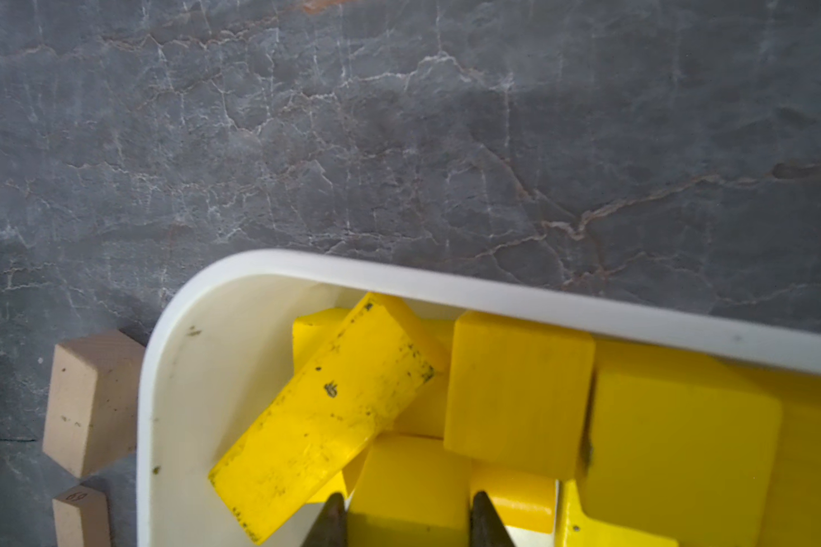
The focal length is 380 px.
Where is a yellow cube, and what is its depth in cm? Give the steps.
Pixel: (520, 363)
Endpoints: (450, 383), (586, 408)
Span in pixels = sqrt((586 - 450)^2 + (408 - 383)^2) = 138 px
Real span: about 2.8 cm
Distance from the camera = focal length * real span / span in pixels = 380 * 2.8 / 138 = 7.7 cm
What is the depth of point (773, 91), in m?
0.109
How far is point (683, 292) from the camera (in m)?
0.122
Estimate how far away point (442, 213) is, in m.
0.142
